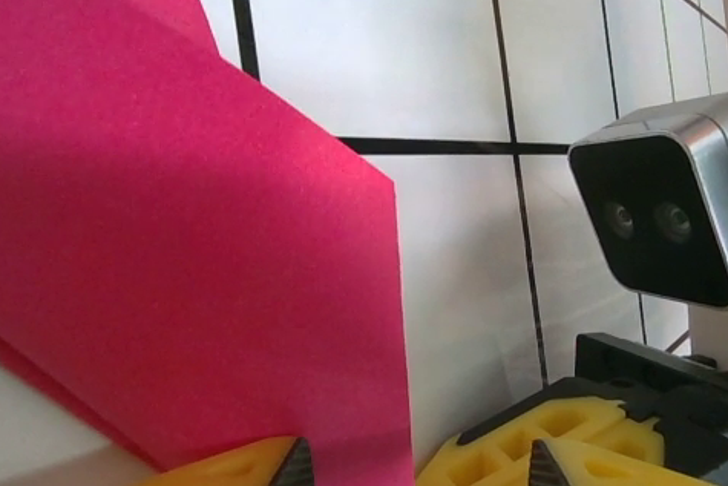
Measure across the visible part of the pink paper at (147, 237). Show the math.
Physical size ≈ 5.2 cm
Edge pixels: (45, 376), (259, 87)
Size in pixels = √((259 − 45)² + (376 − 87)²) = 360 px
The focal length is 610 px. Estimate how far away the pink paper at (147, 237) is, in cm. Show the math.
Distance from the camera = focal length × physical size ÷ size in pixels = 610 × 5.2 ÷ 360 = 8.8 cm
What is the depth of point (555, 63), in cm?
22.2
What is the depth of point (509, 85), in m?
0.193
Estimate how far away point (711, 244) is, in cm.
12.3
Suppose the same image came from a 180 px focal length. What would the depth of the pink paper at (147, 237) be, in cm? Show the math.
Distance from the camera = focal length × physical size ÷ size in pixels = 180 × 5.2 ÷ 360 = 2.6 cm
